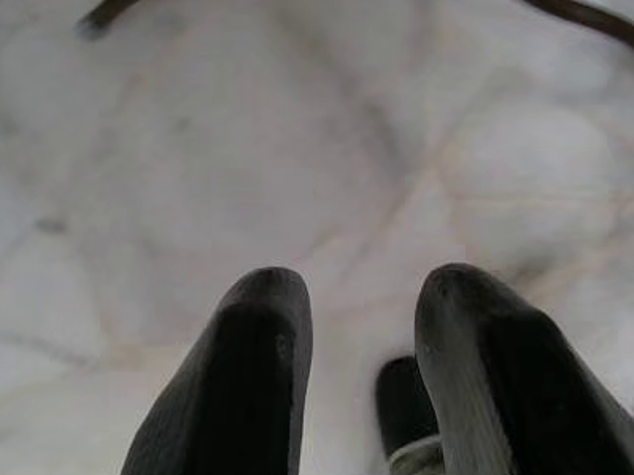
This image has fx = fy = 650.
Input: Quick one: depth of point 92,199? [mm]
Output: About 685 millimeters.
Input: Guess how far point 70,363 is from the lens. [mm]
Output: Estimated at 646 millimeters.
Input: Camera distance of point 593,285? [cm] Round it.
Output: I'd say 64 centimeters.
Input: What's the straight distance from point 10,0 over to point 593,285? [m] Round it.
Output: It comes to 0.76 meters.
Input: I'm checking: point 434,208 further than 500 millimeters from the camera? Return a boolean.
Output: True
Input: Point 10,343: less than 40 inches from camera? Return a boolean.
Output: True
